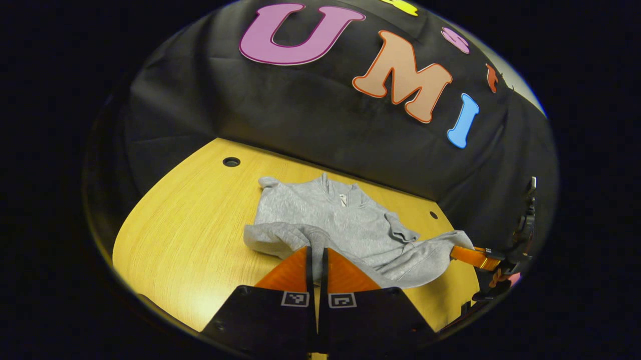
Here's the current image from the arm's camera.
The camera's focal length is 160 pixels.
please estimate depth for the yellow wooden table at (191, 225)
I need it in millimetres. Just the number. 206
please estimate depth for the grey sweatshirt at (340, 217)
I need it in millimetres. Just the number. 344
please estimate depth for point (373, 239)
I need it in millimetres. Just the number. 310
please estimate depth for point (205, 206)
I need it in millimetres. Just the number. 253
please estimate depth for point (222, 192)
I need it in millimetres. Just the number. 300
